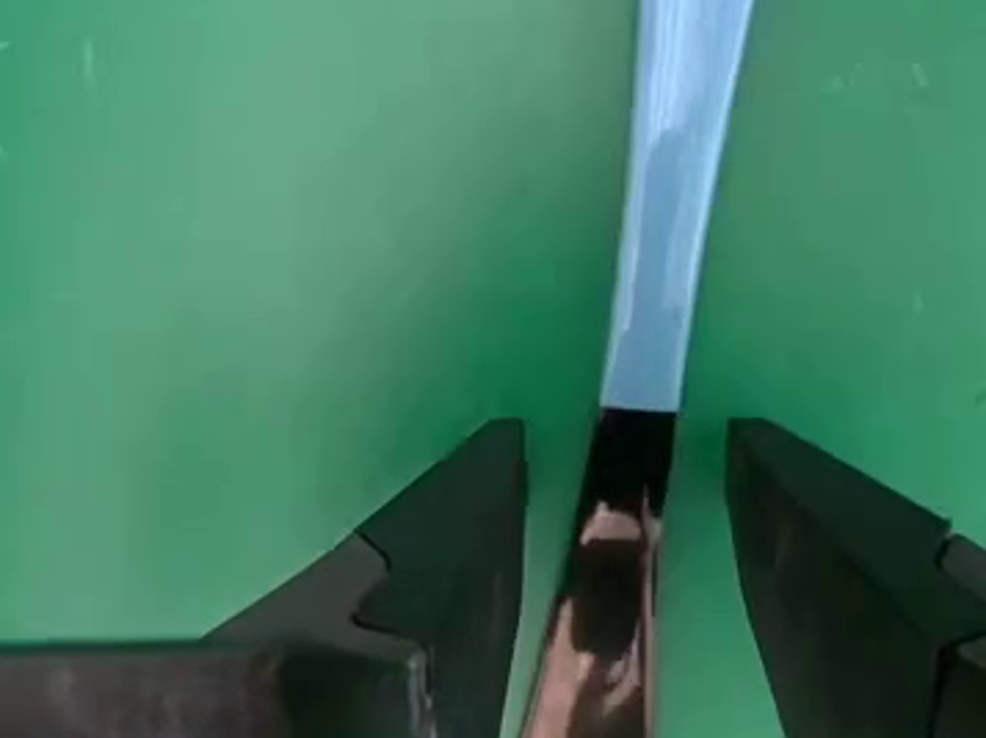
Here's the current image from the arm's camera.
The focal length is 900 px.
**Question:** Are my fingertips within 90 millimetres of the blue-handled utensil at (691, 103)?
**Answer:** yes

